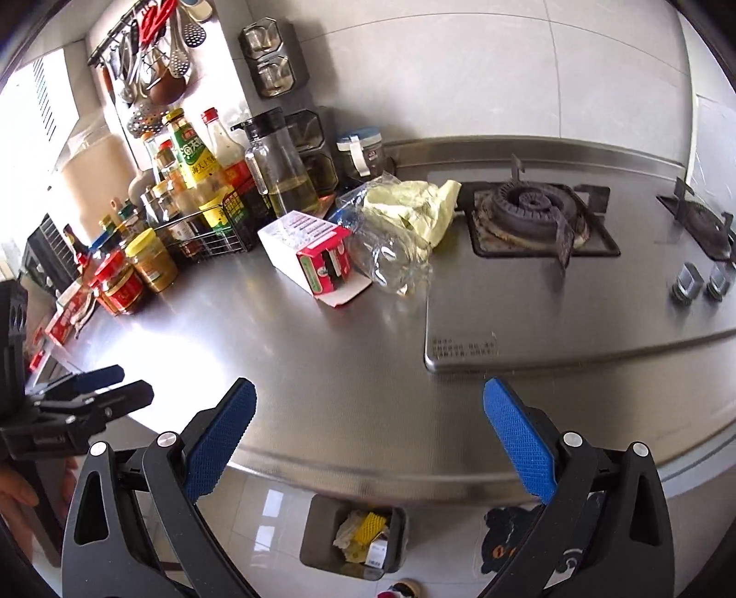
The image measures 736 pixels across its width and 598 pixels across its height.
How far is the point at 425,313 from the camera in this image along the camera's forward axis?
0.841 feet

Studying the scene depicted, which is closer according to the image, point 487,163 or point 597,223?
point 597,223

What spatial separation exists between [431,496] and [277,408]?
142 millimetres

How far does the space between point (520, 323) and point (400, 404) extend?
118mm

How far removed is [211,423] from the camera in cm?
7.3

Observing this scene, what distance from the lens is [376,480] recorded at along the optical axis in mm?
162

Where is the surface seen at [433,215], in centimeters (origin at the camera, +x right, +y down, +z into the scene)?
(7.0, -9.1, 28.4)

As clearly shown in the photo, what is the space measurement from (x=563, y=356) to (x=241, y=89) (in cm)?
59.7

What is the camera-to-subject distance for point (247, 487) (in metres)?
0.87

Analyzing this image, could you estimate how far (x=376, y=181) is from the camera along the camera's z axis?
35.0 centimetres

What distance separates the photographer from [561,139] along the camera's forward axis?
42.3 centimetres

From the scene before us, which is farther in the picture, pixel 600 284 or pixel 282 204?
pixel 282 204

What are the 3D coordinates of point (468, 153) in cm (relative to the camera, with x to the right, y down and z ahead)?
(20.7, -30.5, 49.6)

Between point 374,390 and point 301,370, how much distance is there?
2.76 inches

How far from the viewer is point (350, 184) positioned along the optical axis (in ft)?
1.62

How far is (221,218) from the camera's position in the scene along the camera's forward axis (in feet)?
1.29

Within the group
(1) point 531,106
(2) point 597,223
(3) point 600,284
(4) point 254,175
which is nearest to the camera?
(3) point 600,284

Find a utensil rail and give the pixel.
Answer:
[113, 33]
